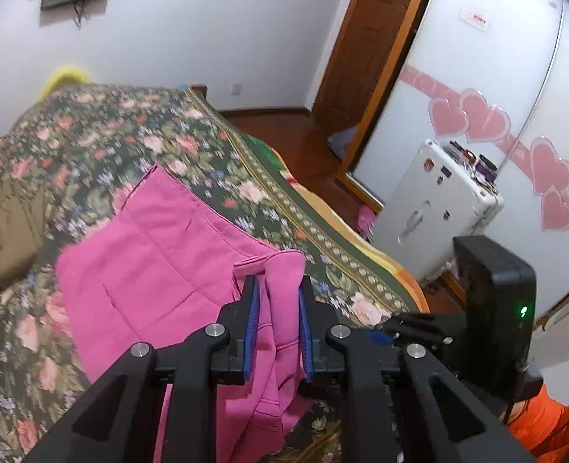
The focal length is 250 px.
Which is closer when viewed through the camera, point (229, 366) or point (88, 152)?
point (229, 366)

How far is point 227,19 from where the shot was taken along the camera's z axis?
1.132 m

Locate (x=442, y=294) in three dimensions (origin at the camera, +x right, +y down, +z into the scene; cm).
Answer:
(86.7, 35.5, 113.1)

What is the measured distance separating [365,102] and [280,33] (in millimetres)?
882

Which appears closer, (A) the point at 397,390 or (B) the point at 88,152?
(A) the point at 397,390

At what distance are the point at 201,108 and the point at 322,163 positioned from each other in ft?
4.129

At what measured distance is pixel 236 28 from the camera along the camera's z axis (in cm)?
122.4

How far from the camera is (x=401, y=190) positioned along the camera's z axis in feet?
3.005

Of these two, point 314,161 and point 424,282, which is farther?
point 314,161

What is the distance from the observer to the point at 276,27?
54.54 inches

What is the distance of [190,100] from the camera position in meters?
0.560

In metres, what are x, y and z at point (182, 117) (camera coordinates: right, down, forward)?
(-0.231, -0.255, 0.484)

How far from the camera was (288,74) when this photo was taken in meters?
1.833

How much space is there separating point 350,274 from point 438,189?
63.2cm

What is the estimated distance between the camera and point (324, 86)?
1.981 metres

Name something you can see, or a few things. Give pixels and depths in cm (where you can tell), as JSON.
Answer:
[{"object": "floral bedspread", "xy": [124, 130], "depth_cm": 37.3}, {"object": "pink pants", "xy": [164, 260]}]

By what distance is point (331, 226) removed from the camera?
43.4 cm

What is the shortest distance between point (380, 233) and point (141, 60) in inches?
64.10
